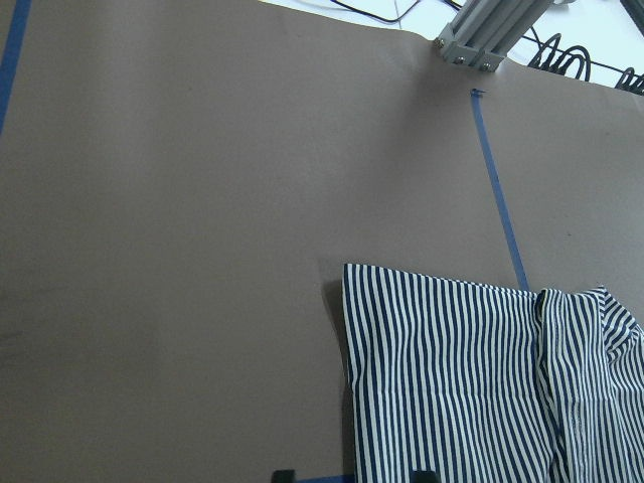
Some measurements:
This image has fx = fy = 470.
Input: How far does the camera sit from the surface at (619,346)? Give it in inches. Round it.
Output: The surface at (619,346) is at a depth of 16 in.
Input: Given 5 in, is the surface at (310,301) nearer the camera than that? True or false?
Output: False
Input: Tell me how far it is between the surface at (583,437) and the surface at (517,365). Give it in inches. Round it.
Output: In the real scene, the surface at (583,437) and the surface at (517,365) are separated by 3 in, point to point.
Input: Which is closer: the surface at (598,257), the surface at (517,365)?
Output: Comparing the surface at (598,257) with the surface at (517,365), the nearer to the camera is the surface at (517,365).
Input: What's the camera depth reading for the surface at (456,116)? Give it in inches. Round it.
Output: The z-distance from the camera to the surface at (456,116) is 18 in.
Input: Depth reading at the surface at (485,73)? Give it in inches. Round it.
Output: The range from the camera to the surface at (485,73) is 20 in.
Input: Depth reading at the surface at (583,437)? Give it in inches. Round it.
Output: The surface at (583,437) is at a depth of 14 in.
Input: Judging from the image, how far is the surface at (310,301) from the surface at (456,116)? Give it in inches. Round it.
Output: The distance of the surface at (310,301) from the surface at (456,116) is about 10 in.
